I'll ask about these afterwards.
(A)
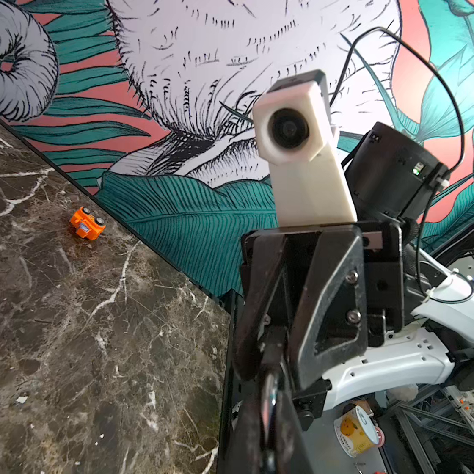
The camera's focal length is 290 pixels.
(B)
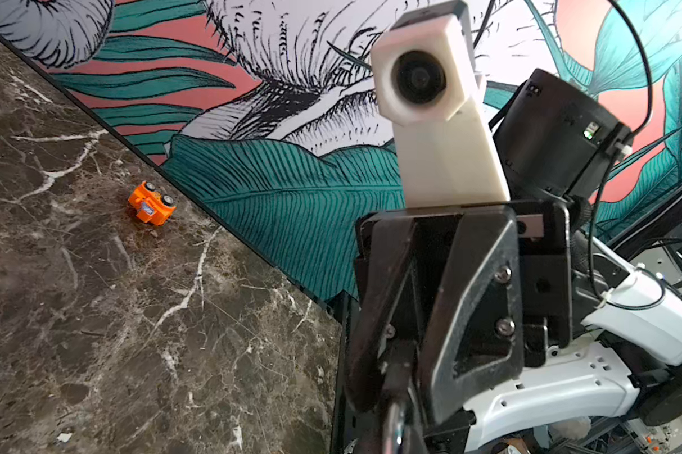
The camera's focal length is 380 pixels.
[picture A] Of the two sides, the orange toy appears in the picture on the left.
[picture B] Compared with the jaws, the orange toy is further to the left in the image.
